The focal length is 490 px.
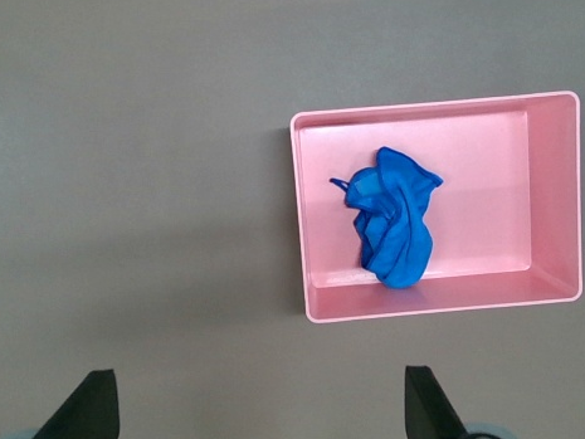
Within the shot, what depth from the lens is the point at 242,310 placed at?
670 mm

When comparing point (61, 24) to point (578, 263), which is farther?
point (61, 24)

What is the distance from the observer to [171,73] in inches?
24.38

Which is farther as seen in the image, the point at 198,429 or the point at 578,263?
the point at 198,429

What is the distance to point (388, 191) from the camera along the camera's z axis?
619mm

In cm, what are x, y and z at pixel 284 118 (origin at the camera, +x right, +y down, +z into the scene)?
(-1.0, -13.1, 62.8)

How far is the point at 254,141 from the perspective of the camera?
633 millimetres

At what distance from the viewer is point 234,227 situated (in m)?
0.652

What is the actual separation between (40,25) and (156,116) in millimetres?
186

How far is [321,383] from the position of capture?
2.248 ft

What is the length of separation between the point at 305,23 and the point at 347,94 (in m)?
0.105

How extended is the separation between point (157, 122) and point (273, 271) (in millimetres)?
249

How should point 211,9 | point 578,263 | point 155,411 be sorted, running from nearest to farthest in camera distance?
point 578,263 < point 211,9 < point 155,411

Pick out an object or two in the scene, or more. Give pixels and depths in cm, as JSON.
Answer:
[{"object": "rag", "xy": [391, 225], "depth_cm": 61.9}, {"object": "pink bin", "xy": [442, 305], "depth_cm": 58.4}]

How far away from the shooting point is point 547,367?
26.70 inches

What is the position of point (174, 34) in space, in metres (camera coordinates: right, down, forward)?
(-0.151, -0.236, 0.611)

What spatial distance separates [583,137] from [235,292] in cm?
50.2

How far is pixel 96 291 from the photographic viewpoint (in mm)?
668
